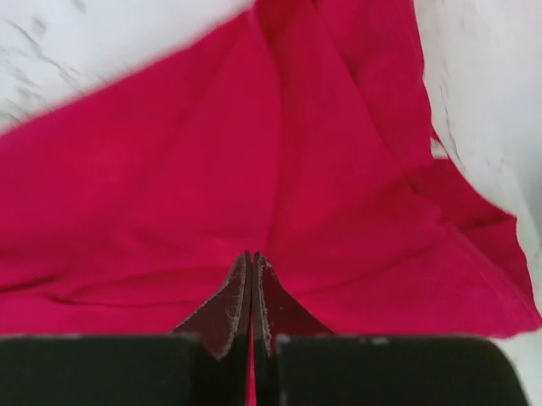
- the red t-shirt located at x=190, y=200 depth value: 21.7 centimeters.
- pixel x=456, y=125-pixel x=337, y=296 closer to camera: Pixel x=337, y=296.
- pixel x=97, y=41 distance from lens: 22.1 centimeters.
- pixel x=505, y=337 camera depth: 18.9 centimeters.
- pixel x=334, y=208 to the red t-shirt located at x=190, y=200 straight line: 8.0 centimeters.
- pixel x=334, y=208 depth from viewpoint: 20.7 centimeters.
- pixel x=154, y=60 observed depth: 22.2 centimeters.
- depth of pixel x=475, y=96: 22.5 centimeters.
